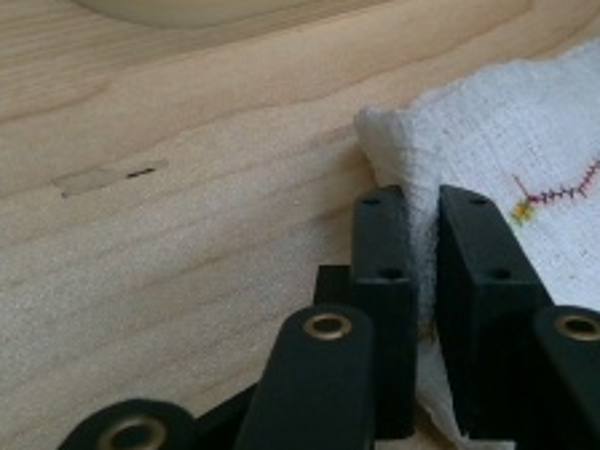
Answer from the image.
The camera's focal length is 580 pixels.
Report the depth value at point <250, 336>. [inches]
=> The depth is 4.0in.
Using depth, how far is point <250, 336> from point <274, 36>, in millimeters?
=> approx 73mm
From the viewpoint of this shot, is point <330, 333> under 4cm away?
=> no
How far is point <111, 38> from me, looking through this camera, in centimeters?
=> 12.6cm, roughly.
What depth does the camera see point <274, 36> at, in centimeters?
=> About 13.7cm from the camera.
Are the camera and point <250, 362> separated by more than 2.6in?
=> yes
